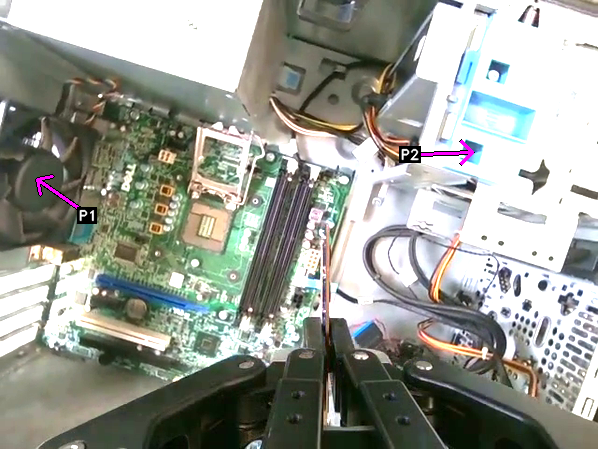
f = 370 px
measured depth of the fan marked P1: 0.246 m
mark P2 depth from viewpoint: 0.199 m
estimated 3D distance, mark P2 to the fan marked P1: 0.274 m
